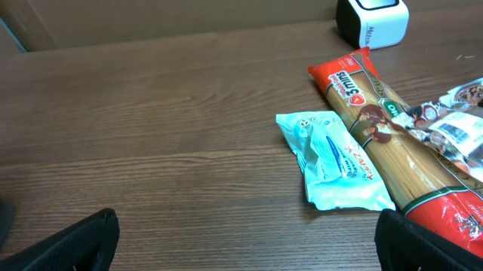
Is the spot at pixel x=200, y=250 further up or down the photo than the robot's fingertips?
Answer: In the photo, the spot at pixel x=200, y=250 appears further down.
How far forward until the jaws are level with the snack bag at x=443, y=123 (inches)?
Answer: Approximately 5.5 in.
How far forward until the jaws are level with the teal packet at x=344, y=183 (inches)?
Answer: Approximately 4.7 in.
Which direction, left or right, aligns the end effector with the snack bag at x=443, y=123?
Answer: From what I can see, right.
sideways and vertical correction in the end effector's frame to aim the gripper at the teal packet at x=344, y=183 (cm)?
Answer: It's 9.8 cm right and 7.2 cm down in the gripper's frame.
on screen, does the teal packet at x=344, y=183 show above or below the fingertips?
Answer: In the picture, the teal packet at x=344, y=183 is above the fingertips.
